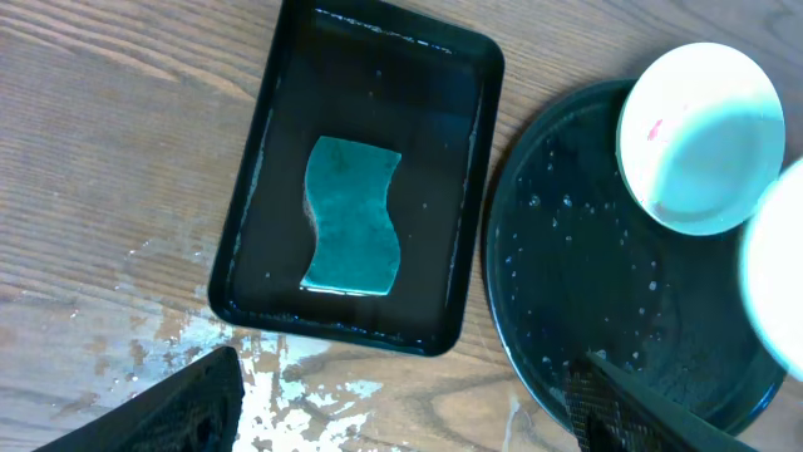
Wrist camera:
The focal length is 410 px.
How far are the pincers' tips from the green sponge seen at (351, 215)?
22.7 cm
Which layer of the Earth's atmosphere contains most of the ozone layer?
The stratosphere
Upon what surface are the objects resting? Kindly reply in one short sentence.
The objects are resting on a wet wooden surface.
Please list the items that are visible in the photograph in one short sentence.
Visible are a black rectangular tray, a teal wavy-sided item, a large round black dish, two white round objects and two dark gripper fingers.
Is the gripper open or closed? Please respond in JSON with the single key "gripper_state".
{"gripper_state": "open"}
